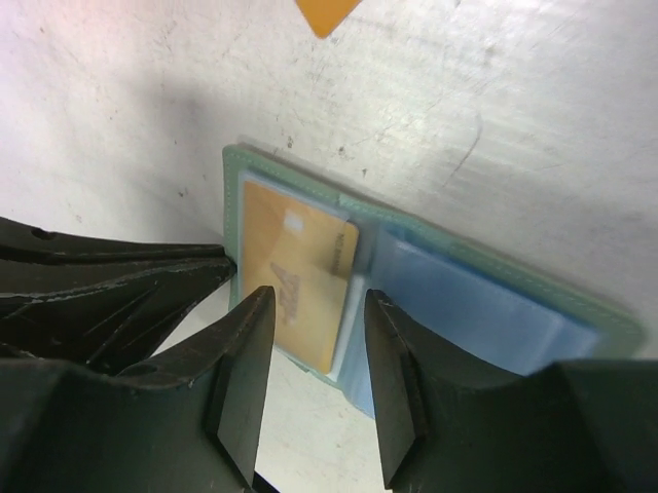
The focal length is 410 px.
Operator: Is the card holder @ (506, 312) within 0.1m of the gripper fingertips along a straight line?
A. Yes
B. No
Robot: A.
Operator: To end up at the gold credit card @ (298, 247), should the card holder @ (506, 312) be nudged left or right?
A. left
B. right
Robot: A.
